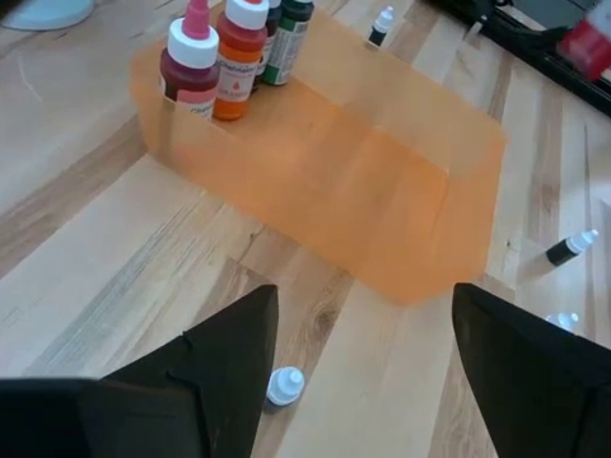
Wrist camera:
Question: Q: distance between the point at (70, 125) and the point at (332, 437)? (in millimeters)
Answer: It's about 269 mm.

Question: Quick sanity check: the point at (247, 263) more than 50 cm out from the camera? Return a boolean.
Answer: False

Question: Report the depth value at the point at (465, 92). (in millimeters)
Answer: Depth: 506 mm.

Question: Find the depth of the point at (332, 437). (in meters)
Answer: The camera is 0.237 m from the point at (332, 437).

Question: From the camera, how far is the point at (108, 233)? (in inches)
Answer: Roughly 10.3 in.

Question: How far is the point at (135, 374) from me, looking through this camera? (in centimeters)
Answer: It's roughly 6.3 cm from the lens.

